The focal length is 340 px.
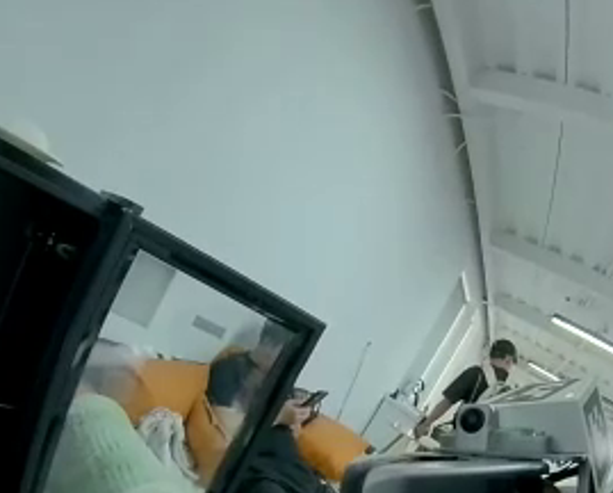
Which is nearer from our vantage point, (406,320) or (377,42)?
(377,42)

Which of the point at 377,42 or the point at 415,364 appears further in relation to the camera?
the point at 415,364

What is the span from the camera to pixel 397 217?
7.416ft

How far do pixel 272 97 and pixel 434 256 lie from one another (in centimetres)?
213.0

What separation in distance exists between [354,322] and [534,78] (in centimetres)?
188.5

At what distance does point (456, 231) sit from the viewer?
10.385 feet

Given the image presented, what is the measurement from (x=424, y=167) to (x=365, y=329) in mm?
1191

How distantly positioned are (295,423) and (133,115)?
1.180 m

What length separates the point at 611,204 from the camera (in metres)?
2.148

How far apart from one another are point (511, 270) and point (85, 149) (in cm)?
439.4

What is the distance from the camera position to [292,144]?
1453 mm

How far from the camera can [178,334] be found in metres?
0.542

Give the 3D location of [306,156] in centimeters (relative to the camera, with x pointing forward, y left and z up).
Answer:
(152.9, 0.1, 38.9)

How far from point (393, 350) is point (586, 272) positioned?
86.34 inches

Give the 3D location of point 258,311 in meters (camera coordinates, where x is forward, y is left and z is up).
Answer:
(0.560, 0.080, -0.105)

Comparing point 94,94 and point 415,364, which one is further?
point 415,364

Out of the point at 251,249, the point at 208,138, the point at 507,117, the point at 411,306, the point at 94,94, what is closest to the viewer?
the point at 94,94

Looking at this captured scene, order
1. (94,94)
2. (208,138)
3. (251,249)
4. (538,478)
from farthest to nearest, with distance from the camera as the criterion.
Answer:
(251,249) > (208,138) > (94,94) > (538,478)

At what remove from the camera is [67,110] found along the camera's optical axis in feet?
2.690

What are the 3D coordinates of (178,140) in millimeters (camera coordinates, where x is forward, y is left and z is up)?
(1087, 394, 344)

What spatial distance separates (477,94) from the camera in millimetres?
2086

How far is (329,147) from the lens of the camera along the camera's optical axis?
5.317 ft

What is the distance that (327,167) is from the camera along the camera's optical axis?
5.388 ft
